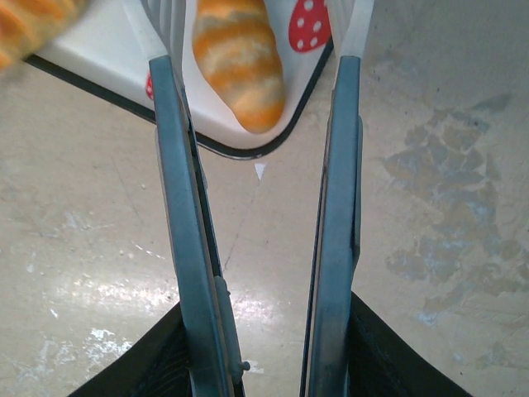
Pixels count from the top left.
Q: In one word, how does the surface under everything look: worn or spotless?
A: Worn
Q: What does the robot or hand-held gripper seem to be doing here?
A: It seems to be reaching toward a bread-like item to pick it up or having just put it down.
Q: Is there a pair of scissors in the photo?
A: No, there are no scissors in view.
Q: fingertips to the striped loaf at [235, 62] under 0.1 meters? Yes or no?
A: no
